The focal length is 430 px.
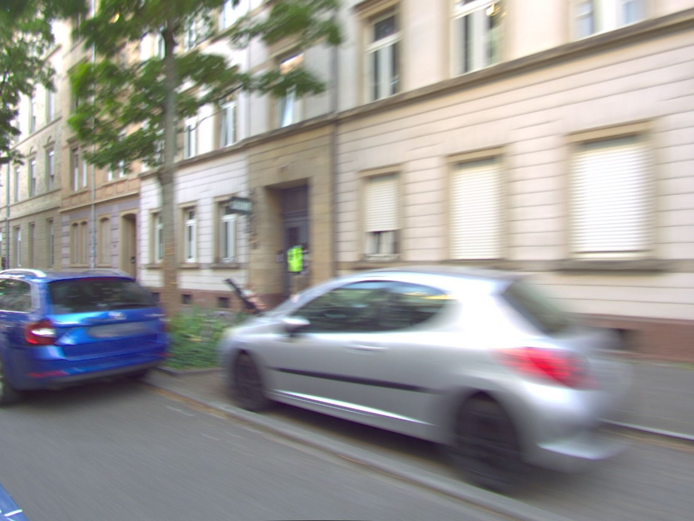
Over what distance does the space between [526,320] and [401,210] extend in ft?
19.9

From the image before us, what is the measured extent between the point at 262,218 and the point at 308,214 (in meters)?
1.29

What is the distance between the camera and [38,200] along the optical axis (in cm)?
2318

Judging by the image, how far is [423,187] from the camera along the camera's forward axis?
340 inches

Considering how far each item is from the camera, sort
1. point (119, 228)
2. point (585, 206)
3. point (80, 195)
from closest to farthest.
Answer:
point (585, 206)
point (119, 228)
point (80, 195)

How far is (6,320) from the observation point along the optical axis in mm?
4431

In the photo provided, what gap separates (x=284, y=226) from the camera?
1186 centimetres

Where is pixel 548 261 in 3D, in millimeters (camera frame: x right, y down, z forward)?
(3263, 10, 7258)

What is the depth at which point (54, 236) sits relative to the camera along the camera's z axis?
846 inches

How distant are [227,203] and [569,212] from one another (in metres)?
9.19

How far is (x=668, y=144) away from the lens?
6.31 meters

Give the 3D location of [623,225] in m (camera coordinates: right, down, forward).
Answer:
(4.16, -0.51, 6.79)

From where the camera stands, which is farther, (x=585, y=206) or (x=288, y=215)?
(x=288, y=215)

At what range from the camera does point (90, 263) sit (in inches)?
723

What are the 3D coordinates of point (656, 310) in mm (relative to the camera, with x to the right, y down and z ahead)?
(4358, 686, 6396)

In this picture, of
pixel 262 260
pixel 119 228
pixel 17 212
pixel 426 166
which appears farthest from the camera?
pixel 17 212

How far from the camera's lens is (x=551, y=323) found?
2986 millimetres

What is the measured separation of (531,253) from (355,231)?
12.0ft

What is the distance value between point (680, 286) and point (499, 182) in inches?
119

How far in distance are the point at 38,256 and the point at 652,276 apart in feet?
89.3

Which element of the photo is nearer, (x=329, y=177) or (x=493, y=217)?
(x=493, y=217)

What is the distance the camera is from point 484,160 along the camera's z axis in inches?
318

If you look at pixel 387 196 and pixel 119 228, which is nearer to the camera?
pixel 387 196
